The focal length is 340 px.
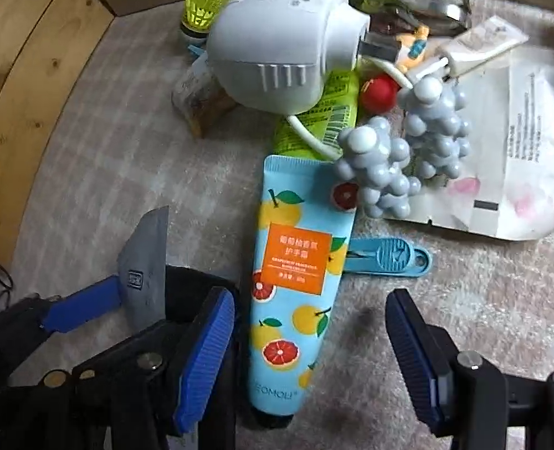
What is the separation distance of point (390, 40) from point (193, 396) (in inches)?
5.64

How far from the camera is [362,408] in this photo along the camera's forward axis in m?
0.13

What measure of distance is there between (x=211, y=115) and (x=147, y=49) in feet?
0.49

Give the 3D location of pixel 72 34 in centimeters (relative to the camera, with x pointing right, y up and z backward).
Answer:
(-25.7, 22.4, -31.1)

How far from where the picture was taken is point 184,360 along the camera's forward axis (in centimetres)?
7.7

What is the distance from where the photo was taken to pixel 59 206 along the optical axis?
0.27 m

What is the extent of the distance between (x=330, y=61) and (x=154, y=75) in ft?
0.58

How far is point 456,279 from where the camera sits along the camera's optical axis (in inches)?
4.72

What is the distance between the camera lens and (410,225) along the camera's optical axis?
0.439ft

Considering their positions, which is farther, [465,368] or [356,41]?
[356,41]

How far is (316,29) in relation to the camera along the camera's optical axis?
105 millimetres

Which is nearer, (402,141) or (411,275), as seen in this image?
(402,141)

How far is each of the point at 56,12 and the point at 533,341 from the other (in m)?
0.51

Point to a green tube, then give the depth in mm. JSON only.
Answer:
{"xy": [324, 108], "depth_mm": 142}

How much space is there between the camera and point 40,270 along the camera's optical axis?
26.1cm

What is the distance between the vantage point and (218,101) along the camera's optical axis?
0.576 ft

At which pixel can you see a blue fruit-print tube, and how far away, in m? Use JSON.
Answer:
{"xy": [291, 279], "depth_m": 0.125}

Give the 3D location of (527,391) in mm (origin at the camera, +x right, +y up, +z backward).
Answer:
(60, -43, -59)

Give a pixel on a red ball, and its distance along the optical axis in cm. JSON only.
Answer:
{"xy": [377, 91], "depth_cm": 13.4}

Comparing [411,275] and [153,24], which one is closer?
[411,275]

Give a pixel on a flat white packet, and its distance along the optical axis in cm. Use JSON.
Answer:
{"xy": [507, 158], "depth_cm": 10.8}
